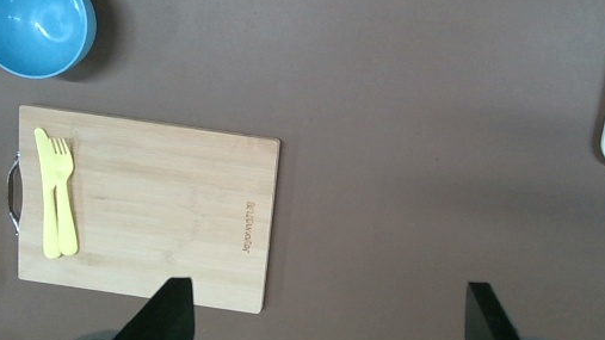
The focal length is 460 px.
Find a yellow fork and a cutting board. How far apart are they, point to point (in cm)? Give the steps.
Yellow fork: pixel (65, 166), depth ≈ 58.4 cm
Cutting board: pixel (173, 199), depth ≈ 59.4 cm
Difference across the image ≈ 14.2 cm
Depth difference = 59.4 − 58.4 = 1.0 cm
Total distance = √(difference across the image² + depth difference²) = √(14.2² + 1.0²) = 14.2 cm
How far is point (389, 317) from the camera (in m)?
0.629
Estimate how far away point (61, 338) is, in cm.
64.0
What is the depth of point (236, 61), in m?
0.576
